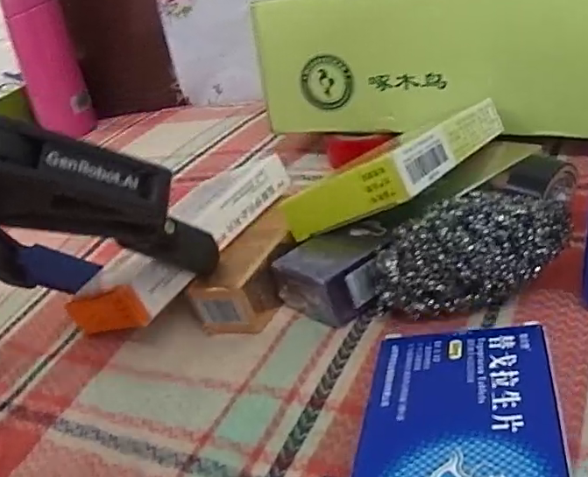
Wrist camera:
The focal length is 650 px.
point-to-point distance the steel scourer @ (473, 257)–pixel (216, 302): 10.9 cm
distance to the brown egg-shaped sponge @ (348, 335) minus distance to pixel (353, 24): Not in the image
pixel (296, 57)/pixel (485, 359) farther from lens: Pixel (296, 57)
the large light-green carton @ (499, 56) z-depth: 33.0 cm
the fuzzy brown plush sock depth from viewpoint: Not found
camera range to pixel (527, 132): 34.2 cm
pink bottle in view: Yes
